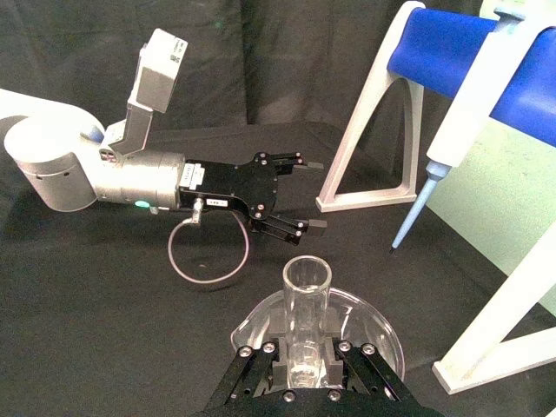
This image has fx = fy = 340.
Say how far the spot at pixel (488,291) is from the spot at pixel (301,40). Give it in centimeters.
57.4 centimetres.
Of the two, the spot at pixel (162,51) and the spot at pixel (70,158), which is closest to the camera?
The spot at pixel (162,51).
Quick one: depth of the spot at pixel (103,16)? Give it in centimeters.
58.8 centimetres.
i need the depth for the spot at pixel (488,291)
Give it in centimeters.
40.3 centimetres.
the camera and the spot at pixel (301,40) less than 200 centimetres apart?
Yes.
